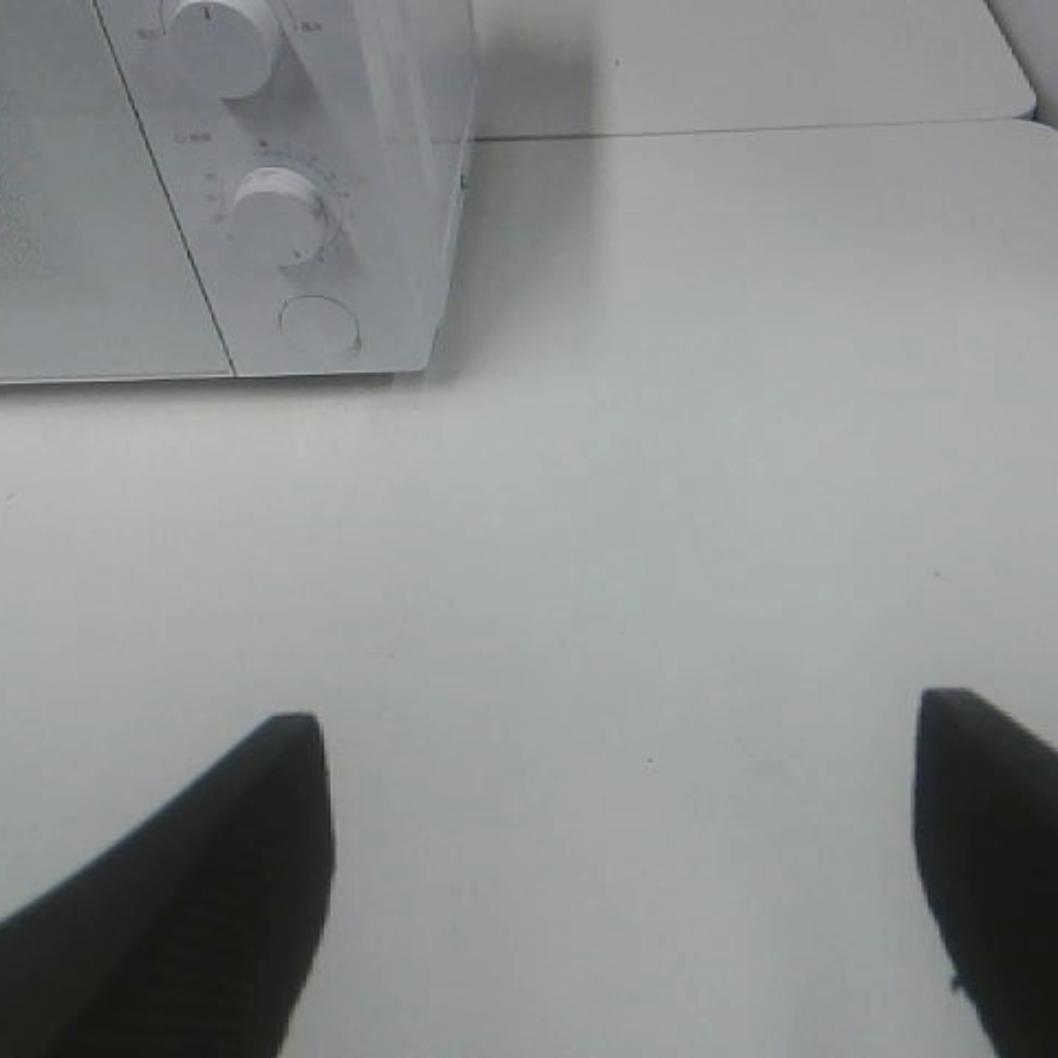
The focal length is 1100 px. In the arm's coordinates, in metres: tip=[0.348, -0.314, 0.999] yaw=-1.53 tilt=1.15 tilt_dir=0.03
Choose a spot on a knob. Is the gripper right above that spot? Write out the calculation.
Knob: pixel (225, 42)
Spot straight below the gripper: below the image
Gap right in the image ≈ -0.125 m
Gap up in the image ≈ 0.318 m
Image right, in the arm's axes = (cos(yaw), sin(yaw)) = (cos(-1.53), sin(-1.53)) = (0.041, -0.999)
Image up, in the arm's axes = (-sin(yaw), cos(yaw)) = (0.999, 0.041)
Move = gap right * image right + gap up * image up = -0.125 * (0.041, -0.999) + 0.318 * (0.999, 0.041) = (0.313, 0.138) m
New position = tip + move = (0.348, -0.314) + (0.313, 0.138) = (0.661, -0.176) m
Length of the move = sqrt(0.313^2 + 0.138^2) = 0.342 m
Lined up (within 0.02 m)? 0.342 >= 0.02, so no
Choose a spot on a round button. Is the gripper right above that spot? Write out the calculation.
Round button: pixel (320, 325)
Spot straight below the gripper: below the image
Gap right in the image ≈ -0.115 m
Gap up in the image ≈ 0.338 m
Image right, in the arm's axes = (cos(yaw), sin(yaw)) = (cos(-1.53), sin(-1.53)) = (0.041, -0.999)
Image up, in the arm's axes = (-sin(yaw), cos(yaw)) = (0.999, 0.041)
Move = gap right * image right + gap up * image up = -0.115 * (0.041, -0.999) + 0.338 * (0.999, 0.041) = (0.333, 0.129) m
New position = tip + move = (0.348, -0.314) + (0.333, 0.129) = (0.681, -0.185) m
Length of the move = sqrt(0.333^2 + 0.129^2) = 0.357 m
Lined up (within 0.02 m)? 0.357 >= 0.02, so no
